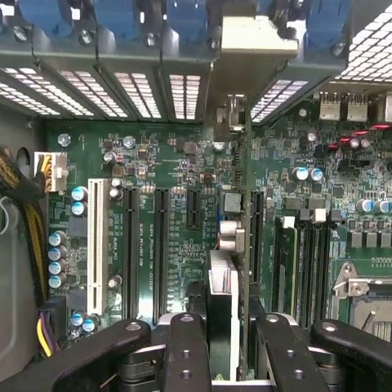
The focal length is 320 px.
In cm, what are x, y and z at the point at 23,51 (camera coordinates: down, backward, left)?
(-4.6, -10.3, 5.5)

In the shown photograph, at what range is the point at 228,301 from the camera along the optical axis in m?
0.118

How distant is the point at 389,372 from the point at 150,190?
164 mm

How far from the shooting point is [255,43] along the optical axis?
0.329 feet

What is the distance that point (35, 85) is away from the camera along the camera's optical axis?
137mm

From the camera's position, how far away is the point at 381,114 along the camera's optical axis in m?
0.194

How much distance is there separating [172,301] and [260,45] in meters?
0.170

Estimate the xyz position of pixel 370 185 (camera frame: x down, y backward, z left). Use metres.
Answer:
(-0.007, -0.218, -0.121)

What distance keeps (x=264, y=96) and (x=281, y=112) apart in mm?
36

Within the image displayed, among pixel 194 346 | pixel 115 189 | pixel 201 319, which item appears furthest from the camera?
pixel 115 189

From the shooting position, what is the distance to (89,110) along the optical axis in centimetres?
18.5

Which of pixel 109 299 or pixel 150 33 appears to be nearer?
pixel 150 33

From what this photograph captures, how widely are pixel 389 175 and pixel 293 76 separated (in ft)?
0.481

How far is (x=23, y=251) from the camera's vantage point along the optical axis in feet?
0.646

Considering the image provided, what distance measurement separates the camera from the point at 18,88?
141 mm

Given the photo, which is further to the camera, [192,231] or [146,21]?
[192,231]

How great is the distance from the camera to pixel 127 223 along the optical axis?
21.3 centimetres
